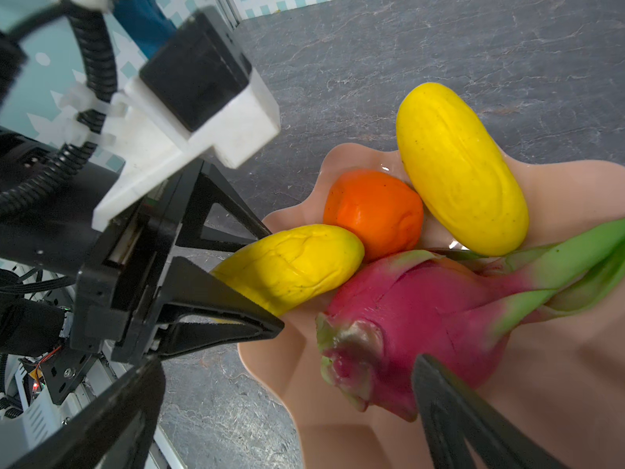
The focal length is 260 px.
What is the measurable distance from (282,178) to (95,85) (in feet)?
0.899

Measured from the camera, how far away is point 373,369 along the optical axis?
145 millimetres

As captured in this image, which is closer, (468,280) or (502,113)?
(468,280)

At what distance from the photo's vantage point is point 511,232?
0.181m

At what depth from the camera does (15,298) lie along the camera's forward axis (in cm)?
28.1

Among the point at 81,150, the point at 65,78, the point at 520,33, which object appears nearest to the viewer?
the point at 81,150

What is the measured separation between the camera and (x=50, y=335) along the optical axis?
1.041ft

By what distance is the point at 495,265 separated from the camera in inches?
7.53

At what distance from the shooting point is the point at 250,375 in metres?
0.249

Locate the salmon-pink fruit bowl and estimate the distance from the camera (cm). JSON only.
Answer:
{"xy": [589, 366], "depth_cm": 16.4}

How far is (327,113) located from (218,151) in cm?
32.0

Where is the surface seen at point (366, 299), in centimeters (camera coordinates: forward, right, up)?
(15.6, 3.0, -3.5)

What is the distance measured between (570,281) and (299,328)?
17.4 centimetres

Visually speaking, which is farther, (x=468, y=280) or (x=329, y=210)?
(x=329, y=210)

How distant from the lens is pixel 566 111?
10.49 inches

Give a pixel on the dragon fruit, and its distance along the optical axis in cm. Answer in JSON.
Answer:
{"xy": [419, 317], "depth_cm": 14.4}

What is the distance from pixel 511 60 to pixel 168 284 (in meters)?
0.412

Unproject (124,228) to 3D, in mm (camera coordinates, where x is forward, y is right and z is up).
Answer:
(114, -88, 2)

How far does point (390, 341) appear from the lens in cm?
14.3
